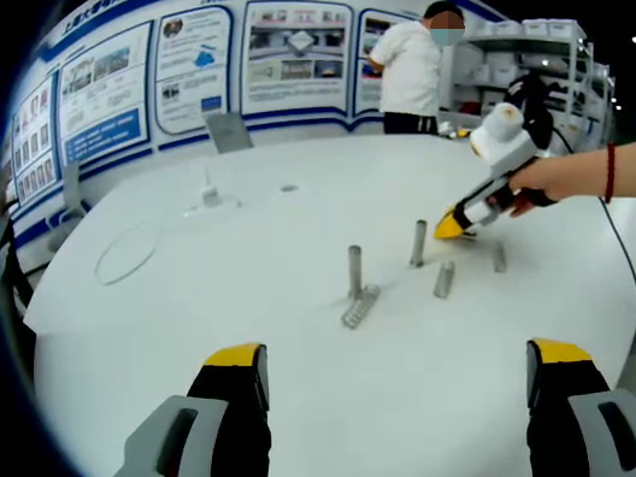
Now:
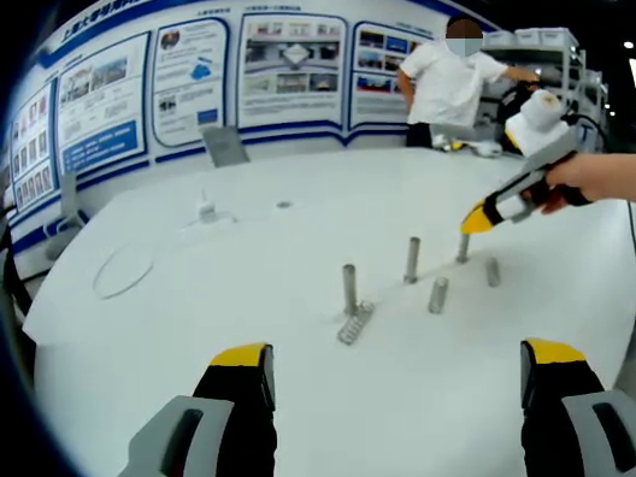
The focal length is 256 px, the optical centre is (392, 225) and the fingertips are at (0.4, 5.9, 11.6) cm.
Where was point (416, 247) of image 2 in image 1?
[422, 230]
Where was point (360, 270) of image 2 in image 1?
[366, 252]
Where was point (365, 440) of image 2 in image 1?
[368, 428]
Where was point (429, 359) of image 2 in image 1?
[435, 345]
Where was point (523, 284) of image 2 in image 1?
[528, 271]
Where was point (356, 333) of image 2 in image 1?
[361, 317]
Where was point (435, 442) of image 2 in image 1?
[439, 433]
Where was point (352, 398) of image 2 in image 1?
[355, 384]
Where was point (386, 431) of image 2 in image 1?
[389, 420]
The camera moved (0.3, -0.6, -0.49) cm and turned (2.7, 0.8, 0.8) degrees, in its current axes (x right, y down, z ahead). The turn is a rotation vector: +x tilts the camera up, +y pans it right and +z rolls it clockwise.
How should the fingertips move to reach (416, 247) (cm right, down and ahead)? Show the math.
Match in image 1: (422, 230)
Lens distortion: small
With the camera's turn undone = (422, 230) rotated by (-2.7, -0.8, -0.8) degrees = (419, 242)
Parallax in y = 242 - 247 = -5 px, too small to triangulate
Estimated depth ≈ 28.5 cm
Right of the camera = (x - centre x) * depth / focal length = (416 - 392) * 28.5 / 256 = 2.7 cm
Down from the camera = (y - centre y) * depth / focal length = (247 - 225) * 28.5 / 256 = 2.4 cm
From the fingertips = (right, down, depth) - fingertips = (2.7, 2.4, 28.5) - (0.4, 5.9, 11.6) = (2.3, -3.5, 16.9) cm
If I closed now, would that point be between the fingertips? no
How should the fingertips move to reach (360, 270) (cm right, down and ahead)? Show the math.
Match in image 1: (366, 252)
Lens distortion: small
With the camera's turn undone = (366, 252) rotated by (-2.7, -0.8, -0.8) degrees = (363, 265)
Parallax in y = 265 - 270 = -5 px, too small to triangulate
Estimated depth ≈ 32.5 cm
Right of the camera = (x - centre x) * depth / focal length = (360 - 392) * 32.5 / 256 = -4.1 cm
Down from the camera = (y - centre y) * depth / focal length = (270 - 225) * 32.5 / 256 = 5.7 cm
From the fingertips = (right, down, depth) - fingertips = (-4.1, 5.7, 32.5) - (0.4, 5.9, 11.6) = (-4.5, -0.2, 20.9) cm
If I closed now, would that point be between the fingertips? no
